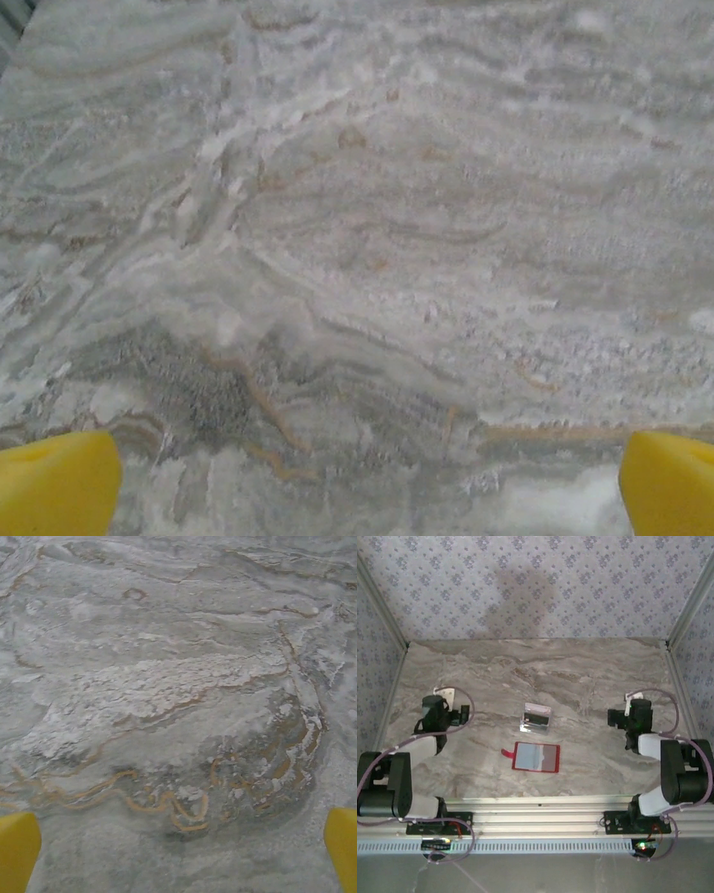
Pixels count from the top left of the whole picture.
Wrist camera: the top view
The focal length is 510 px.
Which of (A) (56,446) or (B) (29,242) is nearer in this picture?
(A) (56,446)

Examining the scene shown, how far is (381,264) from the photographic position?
0.684 ft

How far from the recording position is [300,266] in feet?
0.705

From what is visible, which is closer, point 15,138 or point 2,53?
point 15,138

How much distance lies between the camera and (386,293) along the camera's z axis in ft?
0.659

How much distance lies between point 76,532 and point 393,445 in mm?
108

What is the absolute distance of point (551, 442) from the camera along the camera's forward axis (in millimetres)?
162

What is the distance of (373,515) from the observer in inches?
6.35

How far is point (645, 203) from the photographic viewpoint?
0.200 m

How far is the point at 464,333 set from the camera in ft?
0.612

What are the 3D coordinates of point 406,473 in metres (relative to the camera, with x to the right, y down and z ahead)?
(0.016, 0.068, 0.166)

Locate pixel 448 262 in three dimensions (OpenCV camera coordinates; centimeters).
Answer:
(3.7, -0.2, 20.3)

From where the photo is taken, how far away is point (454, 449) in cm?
16.7

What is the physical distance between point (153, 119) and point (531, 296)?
8.90 inches

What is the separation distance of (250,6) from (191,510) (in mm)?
296

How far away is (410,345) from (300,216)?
0.080m

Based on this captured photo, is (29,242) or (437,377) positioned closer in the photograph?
(437,377)
